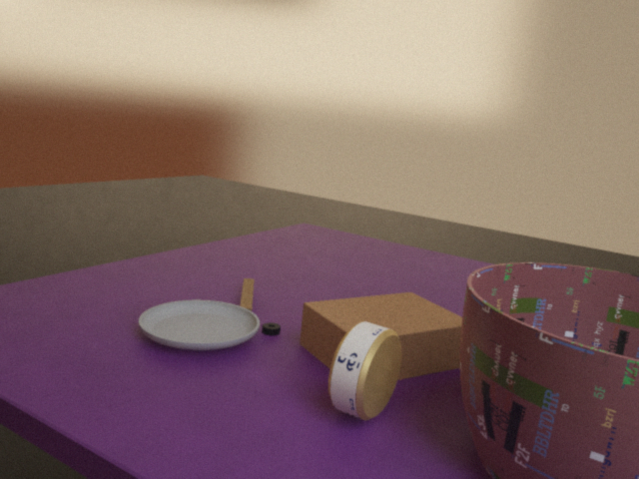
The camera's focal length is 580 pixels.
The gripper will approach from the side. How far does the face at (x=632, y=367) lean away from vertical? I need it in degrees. 0
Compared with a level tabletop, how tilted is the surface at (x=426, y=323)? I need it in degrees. 0
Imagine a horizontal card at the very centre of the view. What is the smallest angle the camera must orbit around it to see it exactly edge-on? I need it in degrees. 13
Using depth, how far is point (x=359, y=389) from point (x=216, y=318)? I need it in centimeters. 29
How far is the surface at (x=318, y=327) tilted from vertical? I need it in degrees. 0
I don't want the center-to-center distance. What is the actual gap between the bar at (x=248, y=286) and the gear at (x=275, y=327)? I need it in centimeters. 4
